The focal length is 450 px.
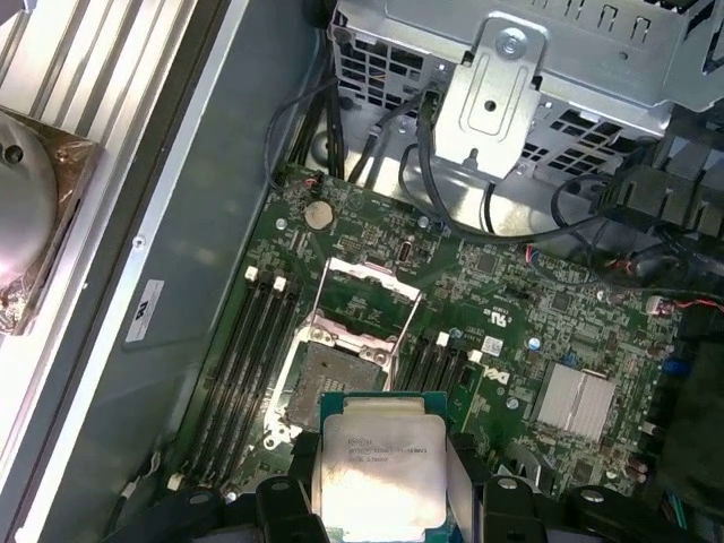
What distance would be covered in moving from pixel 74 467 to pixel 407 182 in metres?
0.262

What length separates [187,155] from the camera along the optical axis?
6.76 inches

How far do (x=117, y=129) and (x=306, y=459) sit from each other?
1.066ft

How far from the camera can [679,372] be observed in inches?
11.79

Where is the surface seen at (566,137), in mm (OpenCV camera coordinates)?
(129, -87, 278)

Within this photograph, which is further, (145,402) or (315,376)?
(315,376)

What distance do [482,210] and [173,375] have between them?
239 millimetres

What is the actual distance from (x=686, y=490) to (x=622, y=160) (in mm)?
200

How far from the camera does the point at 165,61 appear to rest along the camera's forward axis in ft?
1.146

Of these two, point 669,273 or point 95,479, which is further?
point 669,273

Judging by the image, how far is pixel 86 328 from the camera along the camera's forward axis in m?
0.166

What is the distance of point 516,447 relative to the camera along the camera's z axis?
0.276 metres

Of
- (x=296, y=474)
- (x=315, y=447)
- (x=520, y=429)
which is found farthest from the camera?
(x=520, y=429)

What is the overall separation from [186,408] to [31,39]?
0.317m

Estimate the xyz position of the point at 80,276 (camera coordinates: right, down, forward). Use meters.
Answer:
(-0.214, 0.000, 0.342)

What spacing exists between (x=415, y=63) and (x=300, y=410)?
232 mm

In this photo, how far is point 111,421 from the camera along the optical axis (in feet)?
0.700

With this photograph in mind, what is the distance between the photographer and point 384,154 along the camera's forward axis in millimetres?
336

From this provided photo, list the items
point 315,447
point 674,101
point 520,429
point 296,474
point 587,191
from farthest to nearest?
point 587,191
point 520,429
point 674,101
point 315,447
point 296,474

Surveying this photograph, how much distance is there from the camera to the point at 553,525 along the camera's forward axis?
0.336 ft

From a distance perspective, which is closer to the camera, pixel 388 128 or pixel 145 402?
pixel 145 402

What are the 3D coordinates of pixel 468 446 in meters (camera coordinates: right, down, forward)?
(0.035, 0.054, 0.142)

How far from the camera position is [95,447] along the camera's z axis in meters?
0.208
